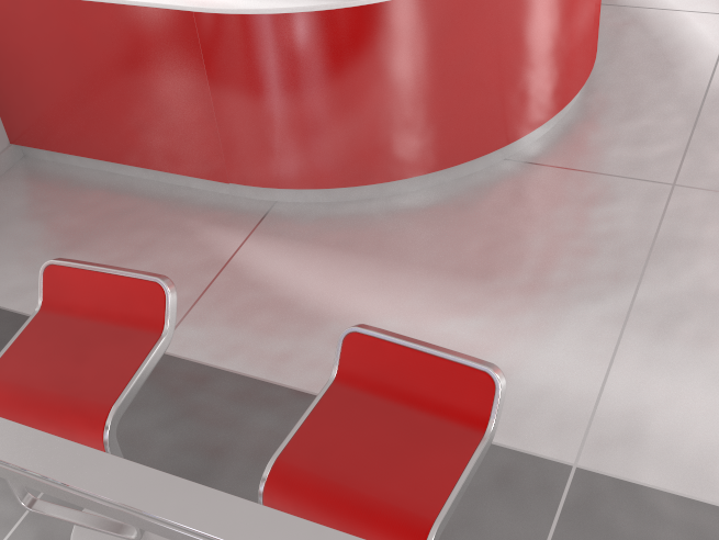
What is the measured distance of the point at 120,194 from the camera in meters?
4.26

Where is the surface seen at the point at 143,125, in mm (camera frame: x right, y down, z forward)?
(-912, -608, 4078)

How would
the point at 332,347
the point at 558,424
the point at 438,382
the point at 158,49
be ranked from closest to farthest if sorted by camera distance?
the point at 438,382, the point at 558,424, the point at 332,347, the point at 158,49

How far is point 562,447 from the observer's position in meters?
2.99

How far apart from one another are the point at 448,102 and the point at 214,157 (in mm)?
979

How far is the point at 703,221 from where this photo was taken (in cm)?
376

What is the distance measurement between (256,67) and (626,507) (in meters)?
2.03

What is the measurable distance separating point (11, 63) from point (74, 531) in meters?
3.02

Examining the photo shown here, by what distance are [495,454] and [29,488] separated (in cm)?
161

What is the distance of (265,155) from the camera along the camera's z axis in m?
3.92

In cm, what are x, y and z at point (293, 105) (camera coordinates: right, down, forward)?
(-25, -63, 375)

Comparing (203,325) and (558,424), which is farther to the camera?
(203,325)

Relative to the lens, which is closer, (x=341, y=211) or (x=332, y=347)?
(x=332, y=347)

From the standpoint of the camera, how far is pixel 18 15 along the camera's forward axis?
397 centimetres

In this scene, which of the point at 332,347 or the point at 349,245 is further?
the point at 349,245

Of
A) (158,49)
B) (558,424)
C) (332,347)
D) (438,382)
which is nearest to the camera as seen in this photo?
(438,382)

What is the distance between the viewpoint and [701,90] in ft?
14.7

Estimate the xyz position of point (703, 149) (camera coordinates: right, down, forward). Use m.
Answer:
(1.41, -0.49, 4.12)

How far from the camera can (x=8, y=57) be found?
4.15 metres

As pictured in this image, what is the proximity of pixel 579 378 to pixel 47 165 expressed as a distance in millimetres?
2674

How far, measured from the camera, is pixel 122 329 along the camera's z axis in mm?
2451

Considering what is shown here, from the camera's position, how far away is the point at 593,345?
3308mm

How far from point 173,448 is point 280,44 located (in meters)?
1.52
